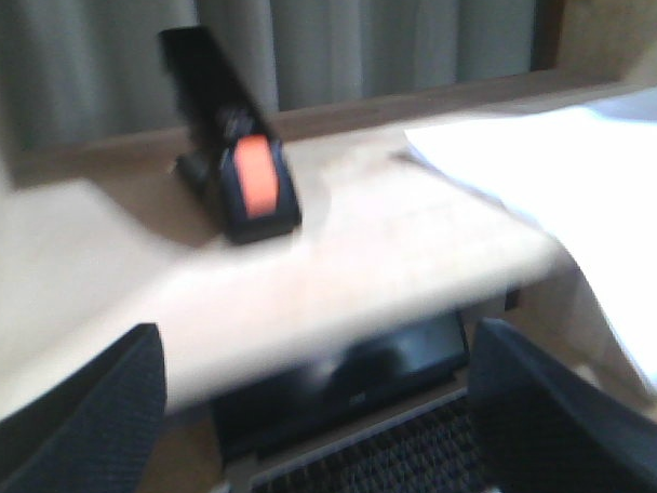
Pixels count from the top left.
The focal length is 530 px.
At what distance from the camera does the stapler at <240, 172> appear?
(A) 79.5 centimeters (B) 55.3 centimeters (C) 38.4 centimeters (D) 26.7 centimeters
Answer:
D
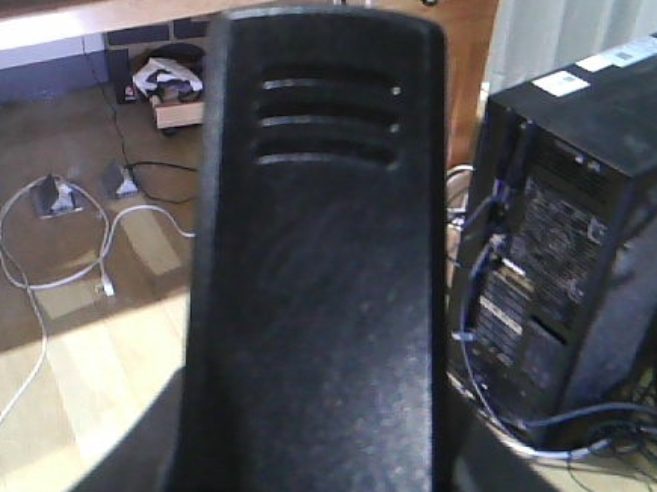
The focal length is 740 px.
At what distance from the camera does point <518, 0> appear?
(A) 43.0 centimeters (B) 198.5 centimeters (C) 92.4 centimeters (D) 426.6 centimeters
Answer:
B
